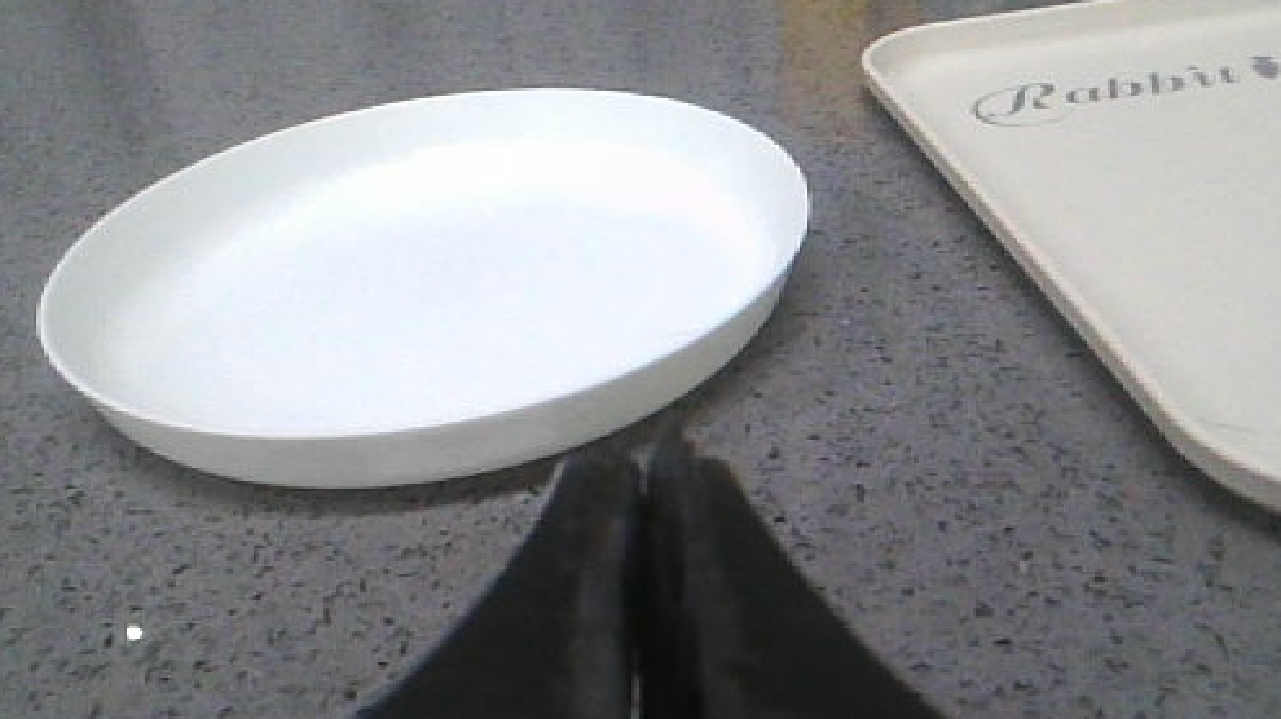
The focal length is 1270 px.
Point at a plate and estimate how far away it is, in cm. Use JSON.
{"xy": [428, 280], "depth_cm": 33.6}
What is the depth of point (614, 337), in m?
0.296
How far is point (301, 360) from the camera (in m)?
0.303
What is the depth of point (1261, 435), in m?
0.240
